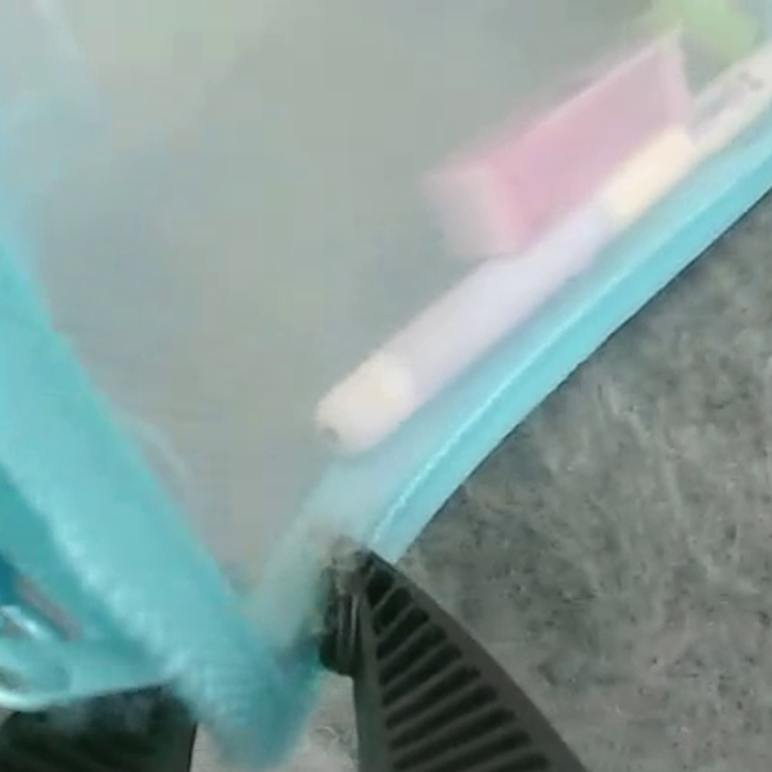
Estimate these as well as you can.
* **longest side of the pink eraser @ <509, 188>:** 5.9 centimetres
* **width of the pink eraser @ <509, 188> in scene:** 1.9 centimetres
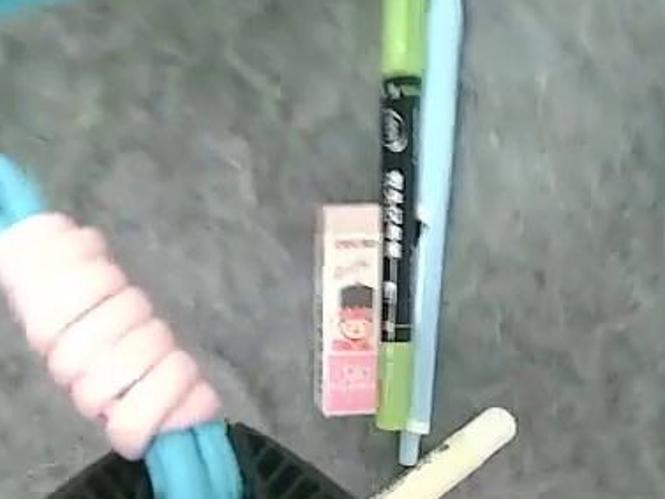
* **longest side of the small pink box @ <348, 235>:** 5.8 centimetres
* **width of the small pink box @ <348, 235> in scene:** 1.8 centimetres
